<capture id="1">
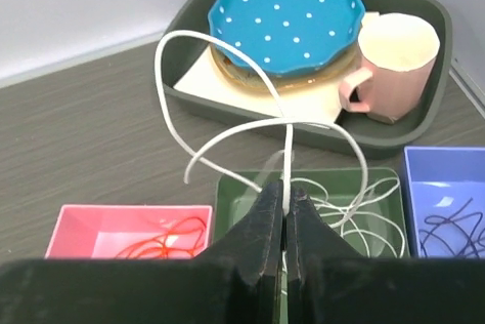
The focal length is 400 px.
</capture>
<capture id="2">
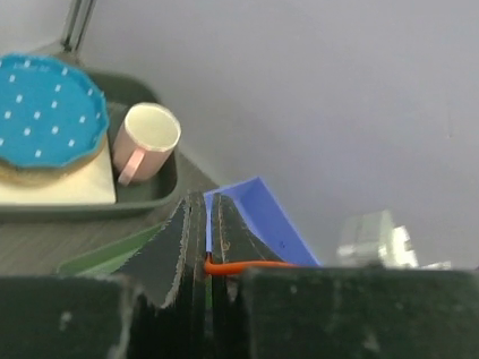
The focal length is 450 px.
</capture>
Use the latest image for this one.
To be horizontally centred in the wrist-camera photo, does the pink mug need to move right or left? right
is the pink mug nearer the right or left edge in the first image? right
